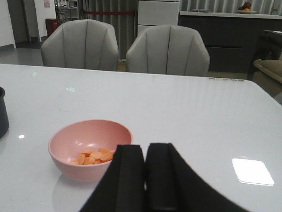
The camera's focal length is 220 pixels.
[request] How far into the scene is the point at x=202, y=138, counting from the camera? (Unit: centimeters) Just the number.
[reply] 48.0
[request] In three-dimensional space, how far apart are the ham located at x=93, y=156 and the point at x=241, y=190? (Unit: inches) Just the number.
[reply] 9.9
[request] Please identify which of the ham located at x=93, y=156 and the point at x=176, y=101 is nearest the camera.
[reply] ham located at x=93, y=156
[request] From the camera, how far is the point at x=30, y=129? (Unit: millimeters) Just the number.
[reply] 491
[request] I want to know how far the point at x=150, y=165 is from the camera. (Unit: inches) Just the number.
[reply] 3.7
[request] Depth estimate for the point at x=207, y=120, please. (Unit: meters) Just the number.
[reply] 0.561
